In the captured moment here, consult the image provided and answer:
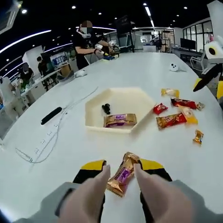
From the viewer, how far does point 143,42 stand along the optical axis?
15.244 feet

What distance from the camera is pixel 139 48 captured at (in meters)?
4.97

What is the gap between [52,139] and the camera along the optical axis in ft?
0.88

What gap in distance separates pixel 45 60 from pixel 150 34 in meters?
5.63

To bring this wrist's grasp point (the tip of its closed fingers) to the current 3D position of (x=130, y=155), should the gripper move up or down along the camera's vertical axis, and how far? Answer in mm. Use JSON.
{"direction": "down", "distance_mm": 27}

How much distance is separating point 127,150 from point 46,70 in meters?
4.07

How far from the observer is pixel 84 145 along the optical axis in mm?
228

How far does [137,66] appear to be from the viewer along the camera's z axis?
674mm

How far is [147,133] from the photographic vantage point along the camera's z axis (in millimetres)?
214

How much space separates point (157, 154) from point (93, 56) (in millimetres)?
1589

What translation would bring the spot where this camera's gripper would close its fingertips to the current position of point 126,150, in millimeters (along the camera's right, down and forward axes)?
(23, 28, 72)

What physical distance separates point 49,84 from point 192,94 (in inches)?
155.56

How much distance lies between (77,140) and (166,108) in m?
0.27

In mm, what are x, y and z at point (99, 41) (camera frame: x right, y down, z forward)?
(-223, -1161, 1329)

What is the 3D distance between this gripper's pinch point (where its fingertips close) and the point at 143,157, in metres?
0.08

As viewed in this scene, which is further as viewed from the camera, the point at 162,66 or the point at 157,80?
the point at 162,66

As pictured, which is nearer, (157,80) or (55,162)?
(55,162)

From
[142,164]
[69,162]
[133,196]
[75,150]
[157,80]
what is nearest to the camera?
[142,164]

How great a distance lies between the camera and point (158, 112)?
0.25 meters

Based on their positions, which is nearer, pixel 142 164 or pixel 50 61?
pixel 142 164

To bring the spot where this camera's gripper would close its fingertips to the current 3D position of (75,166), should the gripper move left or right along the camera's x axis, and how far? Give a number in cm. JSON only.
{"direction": "left", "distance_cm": 9.1}

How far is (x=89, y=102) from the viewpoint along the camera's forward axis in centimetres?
32.5

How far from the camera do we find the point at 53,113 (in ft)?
1.22

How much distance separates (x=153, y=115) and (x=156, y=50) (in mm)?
5233

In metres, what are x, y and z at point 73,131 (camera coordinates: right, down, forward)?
(-0.114, 0.059, 0.275)

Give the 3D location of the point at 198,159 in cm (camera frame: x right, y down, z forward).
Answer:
(17.5, 9.7, 12.3)

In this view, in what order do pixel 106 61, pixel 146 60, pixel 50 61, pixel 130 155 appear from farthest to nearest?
pixel 50 61 > pixel 106 61 > pixel 146 60 > pixel 130 155
